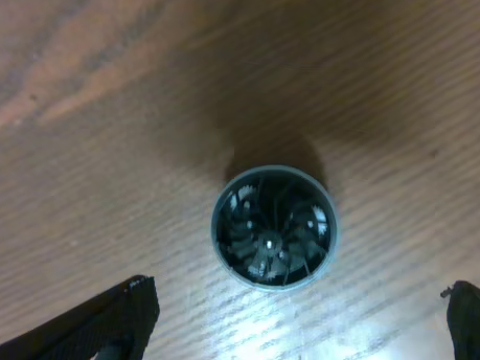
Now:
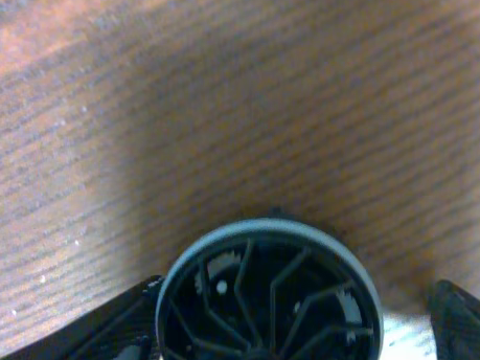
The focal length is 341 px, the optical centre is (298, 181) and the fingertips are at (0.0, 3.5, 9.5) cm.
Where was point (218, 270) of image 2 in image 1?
[243, 195]
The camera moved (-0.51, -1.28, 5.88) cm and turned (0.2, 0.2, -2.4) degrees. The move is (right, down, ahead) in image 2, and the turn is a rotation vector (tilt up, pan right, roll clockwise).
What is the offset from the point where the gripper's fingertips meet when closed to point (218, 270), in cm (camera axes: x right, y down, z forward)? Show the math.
Match in image 1: (243, 195)
Lens distortion: small
Without the rotation = (243, 195) rotated by (-0.2, -0.2, 2.4) degrees = (241, 194)
Parallax in y = 194 - 270 = -76 px
Pixels from centre = 194 - 181 = 13 px
Depth = (focal length * move down - pixels from centre * move ahead) / parallax = (341 * (-1.28) - 13 * 5.88) / (-76) = (-436.48 - 76.44) / (-76) = -512.92 / (-76) = 6.7 cm
Right of the camera = (x - centre x) * depth / focal length = (218 - 298) * 6.7 / 341 = -1.6 cm
Down from the camera = (y - centre y) * depth / focal length = (270 - 181) * 6.7 / 341 = 1.7 cm
From the fingertips = (right, down, depth) - fingertips = (-1.6, 1.7, 6.7) - (0.0, 3.5, 9.5) = (-1.6, -1.8, -2.8) cm
Between the fingers? no
